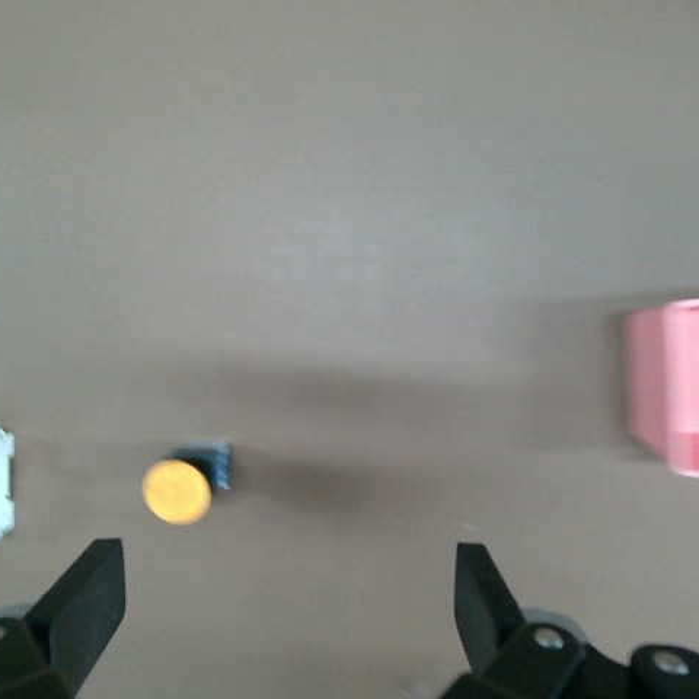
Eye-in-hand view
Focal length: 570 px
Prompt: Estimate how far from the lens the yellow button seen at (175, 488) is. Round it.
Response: 14 in

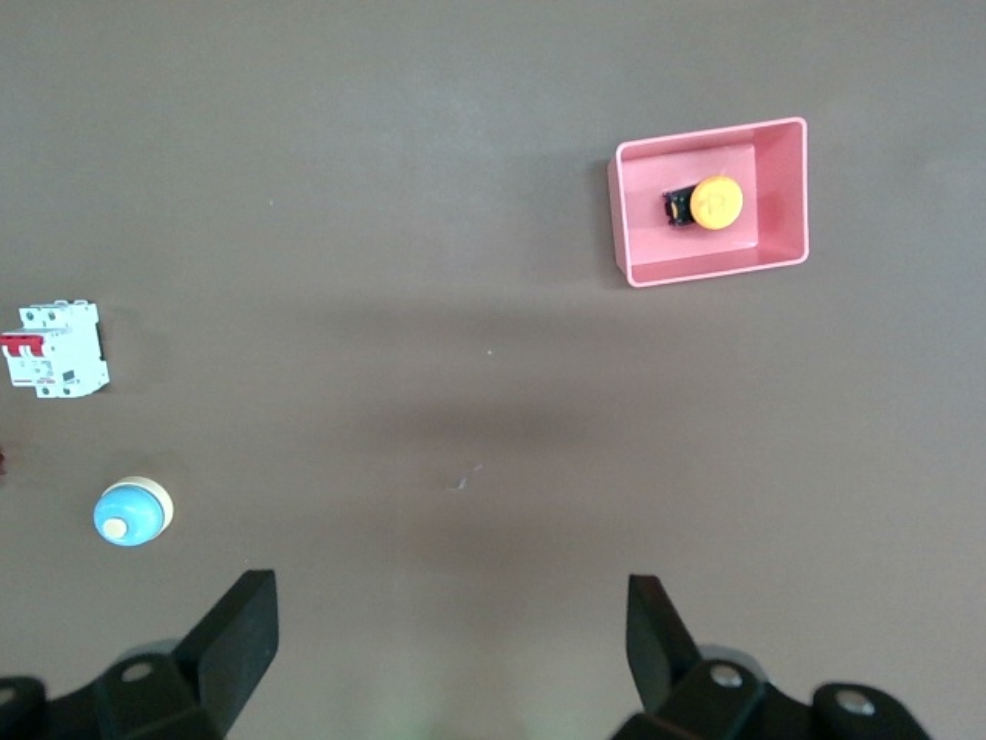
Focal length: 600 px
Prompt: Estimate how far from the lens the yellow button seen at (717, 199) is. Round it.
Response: 17 in

